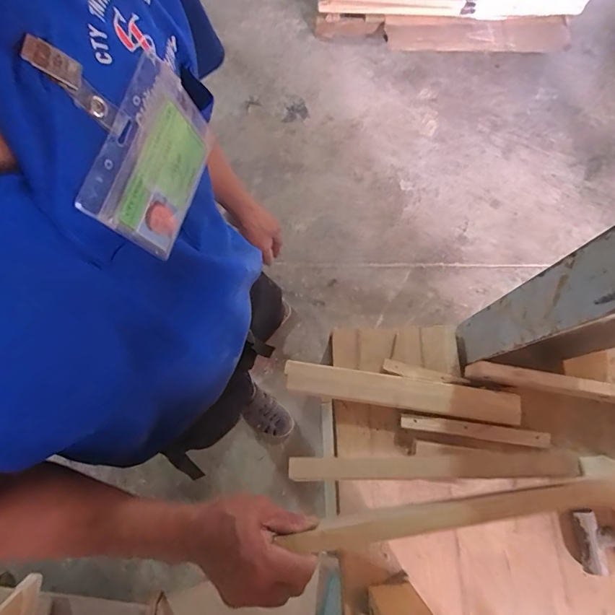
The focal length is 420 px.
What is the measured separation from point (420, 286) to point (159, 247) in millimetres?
1298

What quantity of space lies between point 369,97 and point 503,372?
4.602ft

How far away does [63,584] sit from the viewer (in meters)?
1.195

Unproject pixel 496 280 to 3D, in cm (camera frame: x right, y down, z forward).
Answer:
(67.9, -9.7, 150.6)

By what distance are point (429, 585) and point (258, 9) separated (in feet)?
6.816

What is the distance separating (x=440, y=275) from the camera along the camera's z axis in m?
1.500

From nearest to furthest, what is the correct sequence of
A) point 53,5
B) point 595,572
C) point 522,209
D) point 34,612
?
point 53,5 → point 595,572 → point 34,612 → point 522,209

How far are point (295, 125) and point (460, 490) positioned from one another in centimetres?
145.5

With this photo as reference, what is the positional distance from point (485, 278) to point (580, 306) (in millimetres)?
1162

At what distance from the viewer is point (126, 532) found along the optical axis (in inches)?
15.36

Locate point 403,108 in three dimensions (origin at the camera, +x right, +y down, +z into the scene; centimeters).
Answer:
(38.6, -79.7, 168.5)

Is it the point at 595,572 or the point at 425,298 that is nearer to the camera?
the point at 595,572

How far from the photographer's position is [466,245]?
1528 millimetres

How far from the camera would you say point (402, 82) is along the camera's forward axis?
171.3 cm

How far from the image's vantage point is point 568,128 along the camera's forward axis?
1664 mm

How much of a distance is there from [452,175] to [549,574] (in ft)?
4.378

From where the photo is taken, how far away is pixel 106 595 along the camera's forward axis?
1.180 metres

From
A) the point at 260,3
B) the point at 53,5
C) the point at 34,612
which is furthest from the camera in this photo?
the point at 260,3

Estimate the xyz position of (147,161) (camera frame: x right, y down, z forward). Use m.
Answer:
(-0.097, -0.089, 0.256)

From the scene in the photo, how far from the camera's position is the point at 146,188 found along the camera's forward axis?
259mm

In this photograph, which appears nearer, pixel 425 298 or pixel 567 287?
pixel 567 287

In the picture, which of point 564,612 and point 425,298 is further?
point 425,298

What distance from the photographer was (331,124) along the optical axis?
1.665 meters
